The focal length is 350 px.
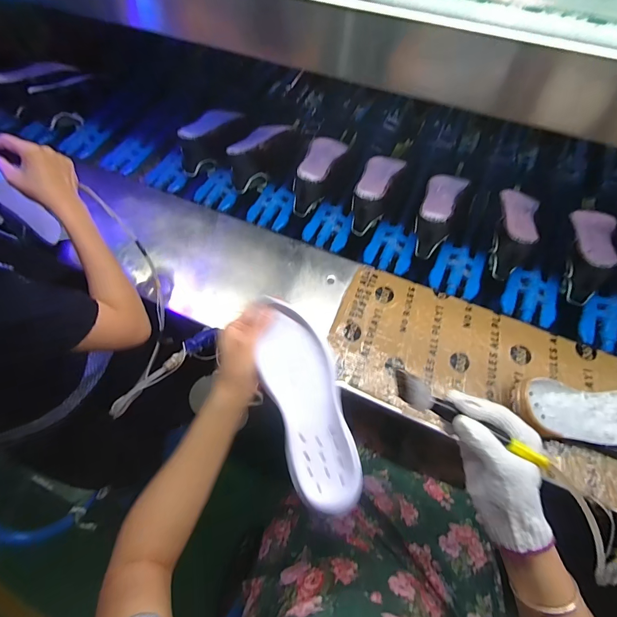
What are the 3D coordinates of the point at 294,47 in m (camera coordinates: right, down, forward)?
(-0.027, -0.527, 0.696)

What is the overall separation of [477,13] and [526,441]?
1.418 feet

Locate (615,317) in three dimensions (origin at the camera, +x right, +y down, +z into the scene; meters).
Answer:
(0.561, 0.017, 0.630)

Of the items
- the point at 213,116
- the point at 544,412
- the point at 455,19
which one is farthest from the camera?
the point at 213,116

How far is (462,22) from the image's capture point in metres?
0.349

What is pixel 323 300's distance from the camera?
640mm

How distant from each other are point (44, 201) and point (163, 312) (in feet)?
0.800

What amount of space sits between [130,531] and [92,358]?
1.303 ft

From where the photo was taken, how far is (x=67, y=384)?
25.00 inches

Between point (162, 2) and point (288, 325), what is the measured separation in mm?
732

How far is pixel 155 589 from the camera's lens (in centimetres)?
35.7

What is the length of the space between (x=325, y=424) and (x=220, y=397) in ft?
0.426

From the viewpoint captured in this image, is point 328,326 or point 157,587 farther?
point 328,326

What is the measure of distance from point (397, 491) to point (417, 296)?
1.157 feet

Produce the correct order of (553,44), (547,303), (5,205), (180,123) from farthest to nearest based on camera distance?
(180,123) → (547,303) → (5,205) → (553,44)

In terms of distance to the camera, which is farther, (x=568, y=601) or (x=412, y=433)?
(x=412, y=433)

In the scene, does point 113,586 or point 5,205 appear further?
point 5,205

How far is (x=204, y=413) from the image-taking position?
0.402 m

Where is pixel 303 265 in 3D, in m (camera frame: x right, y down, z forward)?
(-0.009, -0.083, 0.669)

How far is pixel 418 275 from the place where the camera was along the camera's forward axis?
70.2cm

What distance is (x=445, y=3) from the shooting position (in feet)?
1.158

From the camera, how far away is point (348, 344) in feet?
1.951

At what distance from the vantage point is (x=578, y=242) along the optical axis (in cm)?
62.1
